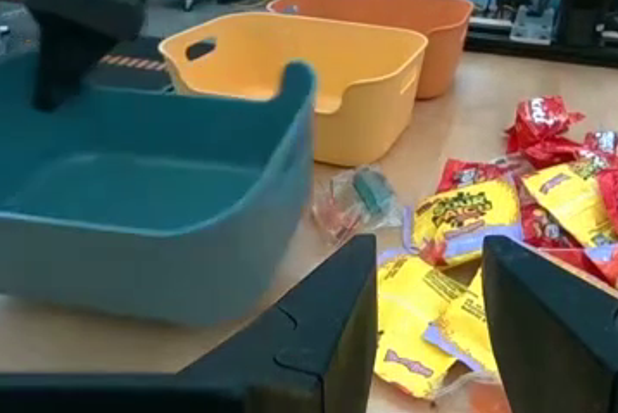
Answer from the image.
### To land on the yellow bin seen at 228,56, should the teal bin seen at 113,206 move up or down on screen?
A) up
B) down
A

### To bring the yellow bin seen at 228,56 to the teal bin seen at 113,206, is the motion to the right or to the left in the image?
A) left
B) right
A

### Against the yellow bin seen at 228,56 as a reference, what is the depth of the teal bin seen at 113,206 relative to the camera? Choose farther or closer.
A) closer
B) farther
A

### choose one, left or right: which side of the teal bin seen at 113,206 is the candy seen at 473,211 on in the picture?
A) left
B) right
B

### Versus the candy, is the yellow bin seen at 228,56 closer or farther in camera depth?
A) farther
B) closer
A

### Would a 0.098 m gap between the fingers be wide enough for the candy?
A) Yes
B) No
A

### What vertical direction in the picture is the candy from the yellow bin seen at 228,56, up or down?
A) up
B) down
B

